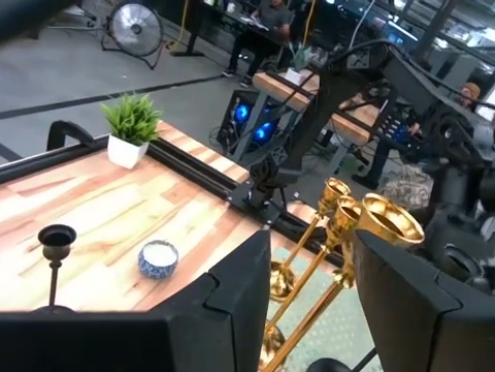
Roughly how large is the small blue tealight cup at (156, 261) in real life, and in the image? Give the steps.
Actual size ≈ 6.7 cm
Opposite edges: (151, 278), (163, 241)
Apparent size = √((163 − 151)² + (278 − 241)²) = 39 px
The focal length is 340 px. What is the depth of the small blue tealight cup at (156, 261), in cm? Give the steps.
Depth = focal length × actual size ÷ apparent size = 340 × 6.7 ÷ 39 = 58.4 cm
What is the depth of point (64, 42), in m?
3.834
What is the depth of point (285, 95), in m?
2.088
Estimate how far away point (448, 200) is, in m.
0.412
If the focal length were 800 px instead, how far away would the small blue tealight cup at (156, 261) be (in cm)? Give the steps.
Depth = focal length × actual size ÷ apparent size = 800 × 6.7 ÷ 39 = 137.4 cm
